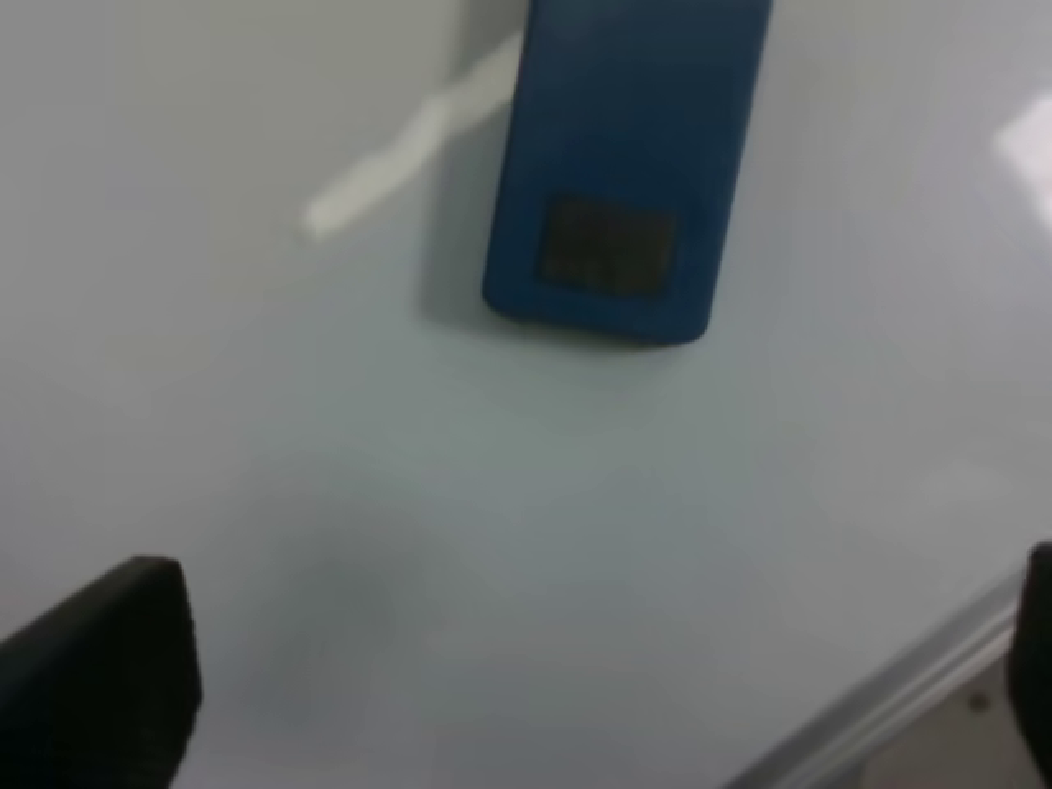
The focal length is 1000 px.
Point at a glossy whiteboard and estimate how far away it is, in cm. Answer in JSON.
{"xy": [329, 459], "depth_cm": 24.6}
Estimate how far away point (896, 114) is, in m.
0.25
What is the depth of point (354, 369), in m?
0.24
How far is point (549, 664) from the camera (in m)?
0.26
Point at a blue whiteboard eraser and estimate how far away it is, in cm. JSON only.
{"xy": [628, 165], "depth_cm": 22.4}
